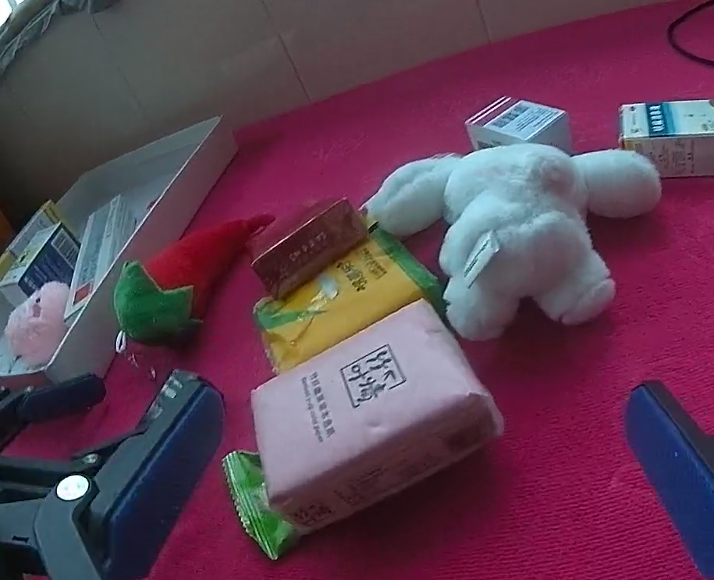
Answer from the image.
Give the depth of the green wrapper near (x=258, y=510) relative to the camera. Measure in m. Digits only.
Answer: 0.169
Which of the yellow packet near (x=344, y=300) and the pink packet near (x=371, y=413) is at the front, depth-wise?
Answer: pink packet
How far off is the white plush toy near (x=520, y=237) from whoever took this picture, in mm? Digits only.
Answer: 148
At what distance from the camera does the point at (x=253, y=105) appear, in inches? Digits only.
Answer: 19.2
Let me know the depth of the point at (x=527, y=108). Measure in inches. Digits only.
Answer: 9.1
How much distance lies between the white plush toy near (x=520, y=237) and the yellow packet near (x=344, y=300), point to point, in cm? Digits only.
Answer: 7.7
